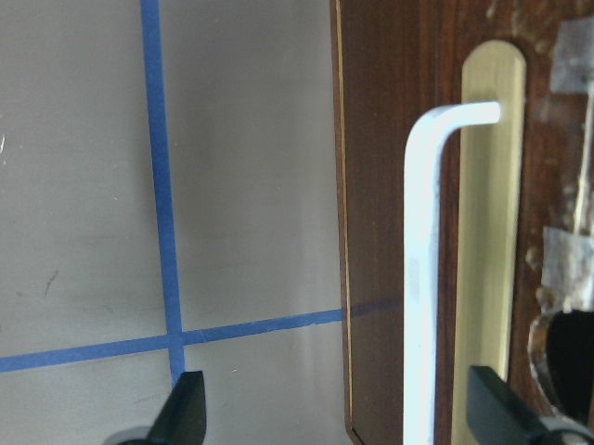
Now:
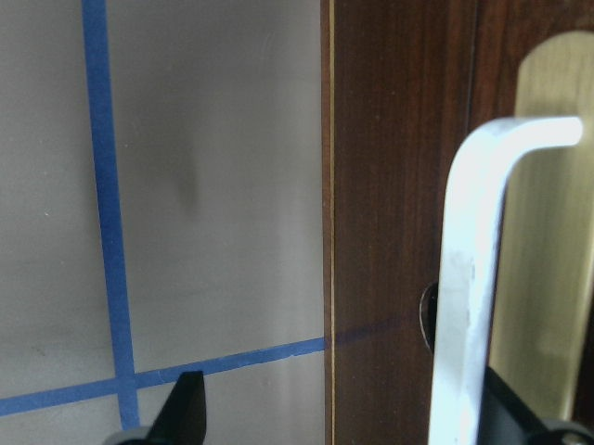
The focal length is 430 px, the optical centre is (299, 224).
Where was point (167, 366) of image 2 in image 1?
[208, 327]
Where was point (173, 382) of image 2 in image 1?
[213, 341]
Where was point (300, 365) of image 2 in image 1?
[320, 333]
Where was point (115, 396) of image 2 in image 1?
[166, 350]
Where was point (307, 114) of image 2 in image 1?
[322, 116]
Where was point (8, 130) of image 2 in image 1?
[88, 133]
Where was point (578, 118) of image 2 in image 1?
[497, 103]
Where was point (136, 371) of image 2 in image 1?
[183, 330]
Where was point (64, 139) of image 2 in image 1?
[129, 140]
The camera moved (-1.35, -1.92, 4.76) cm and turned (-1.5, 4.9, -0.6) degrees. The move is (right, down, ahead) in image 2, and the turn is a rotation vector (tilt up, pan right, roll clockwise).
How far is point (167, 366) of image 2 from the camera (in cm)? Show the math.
Same point in image 1: (208, 327)
Lens distortion: small
With the camera's turn undone = (208, 327) rotated by (1.5, -4.9, 0.6) degrees = (168, 316)
Disparity in y = 316 - 366 = -50 px
Pixels from centre = 316 - 224 = 92 px
Depth = (focal length · move down - pixels from centre · move ahead) / disparity = (430 · (-1.92) - 92 · 4.76) / (-50) = (-825.6 - 437.92) / (-50) = -1263.52 / (-50) = 25.3 cm
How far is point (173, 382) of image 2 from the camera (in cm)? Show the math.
Same point in image 1: (213, 341)
Lens distortion: small
With the camera's turn undone = (213, 341) rotated by (1.5, -4.9, 0.6) degrees = (174, 330)
Disparity in y = 330 - 382 = -52 px
Pixels from centre = 330 - 224 = 106 px
Depth = (focal length · move down - pixels from centre · move ahead) / disparity = (430 · (-1.92) - 106 · 4.76) / (-52) = (-825.6 - 504.56) / (-52) = -1330.16 / (-52) = 25.6 cm
